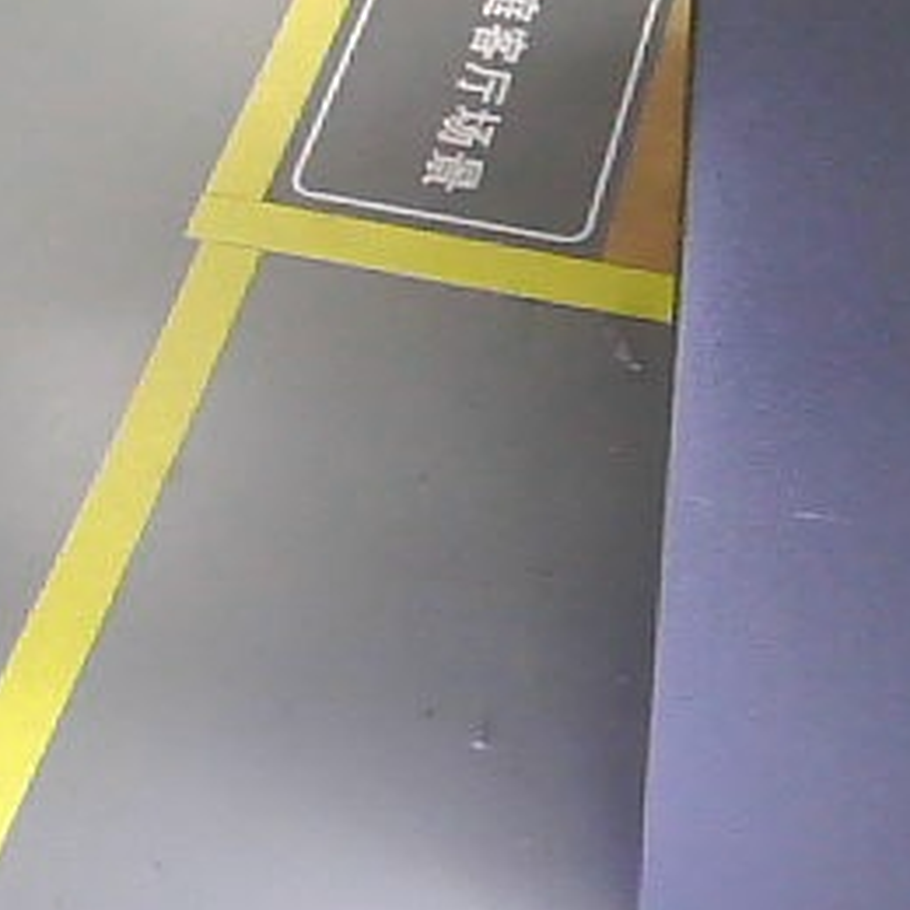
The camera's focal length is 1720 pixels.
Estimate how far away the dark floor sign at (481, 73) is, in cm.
166.3
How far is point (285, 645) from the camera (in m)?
1.313
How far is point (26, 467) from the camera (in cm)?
139.0
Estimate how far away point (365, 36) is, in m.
1.671
